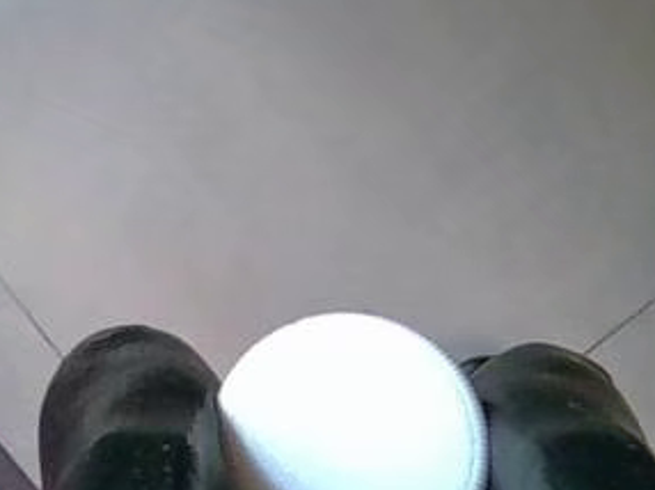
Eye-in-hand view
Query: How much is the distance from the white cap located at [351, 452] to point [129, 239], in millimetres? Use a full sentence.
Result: In the real scene, the white cap located at [351, 452] and point [129, 239] are separated by 619mm, point to point.
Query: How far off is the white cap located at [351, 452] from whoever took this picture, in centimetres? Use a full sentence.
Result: In this image, the depth of the white cap located at [351, 452] is roughly 8.5cm.
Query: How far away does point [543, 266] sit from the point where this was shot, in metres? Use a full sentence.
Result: The z-distance from the camera to point [543, 266] is 0.651m.
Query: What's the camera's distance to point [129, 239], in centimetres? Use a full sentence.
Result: The depth of point [129, 239] is 68.5cm.
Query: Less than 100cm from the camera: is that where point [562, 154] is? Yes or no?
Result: Yes
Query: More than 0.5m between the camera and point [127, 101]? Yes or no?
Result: Yes
